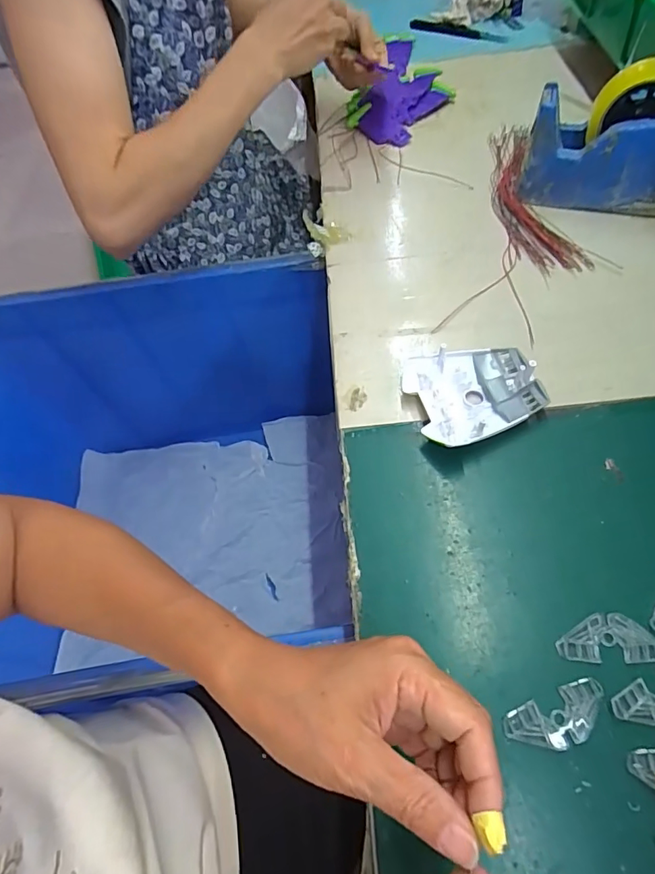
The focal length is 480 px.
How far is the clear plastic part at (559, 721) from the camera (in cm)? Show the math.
Edges: (504, 735), (603, 690)
Actual size ≈ 6.7 cm
Size in the image = √((603 − 504)² + (735 − 690)²) = 109 px
Distance from the camera = focal length × actual size / size in the image = 480 × 6.7 / 109 = 29.5 cm
